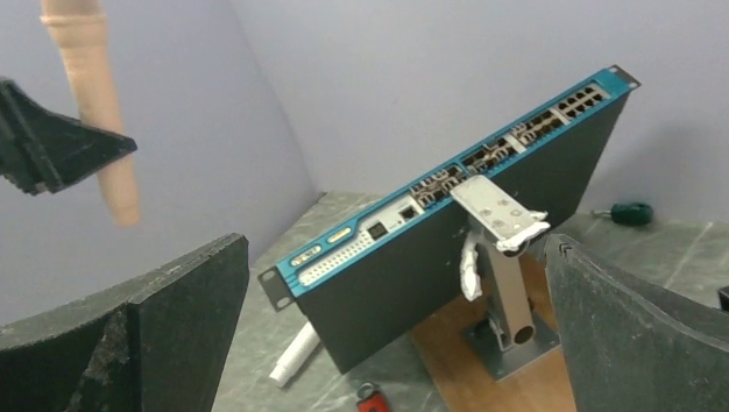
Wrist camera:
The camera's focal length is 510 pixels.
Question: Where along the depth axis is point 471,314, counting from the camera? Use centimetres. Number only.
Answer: 70.7

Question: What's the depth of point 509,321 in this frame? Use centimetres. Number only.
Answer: 56.3

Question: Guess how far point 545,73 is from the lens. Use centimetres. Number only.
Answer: 71.1

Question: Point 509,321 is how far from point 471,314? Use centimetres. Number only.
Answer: 14.6

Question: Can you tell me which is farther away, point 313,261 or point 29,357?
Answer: point 313,261

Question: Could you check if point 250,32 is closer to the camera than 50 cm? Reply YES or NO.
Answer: NO

